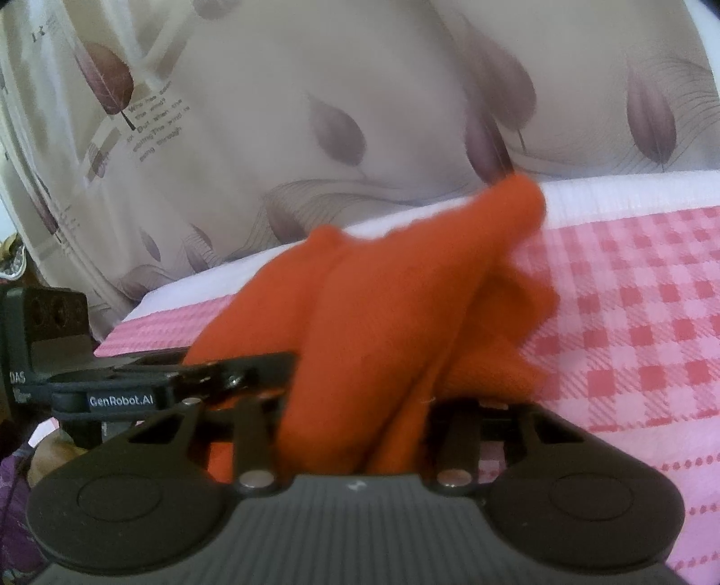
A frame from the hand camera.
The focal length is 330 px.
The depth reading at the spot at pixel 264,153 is 36.0cm.
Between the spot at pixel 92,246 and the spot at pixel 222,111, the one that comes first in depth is the spot at pixel 222,111.
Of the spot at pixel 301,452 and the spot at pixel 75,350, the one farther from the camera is the spot at pixel 75,350.
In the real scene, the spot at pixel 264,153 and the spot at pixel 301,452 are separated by 36.8cm, point to point.
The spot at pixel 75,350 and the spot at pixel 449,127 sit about 34.8cm from each other.
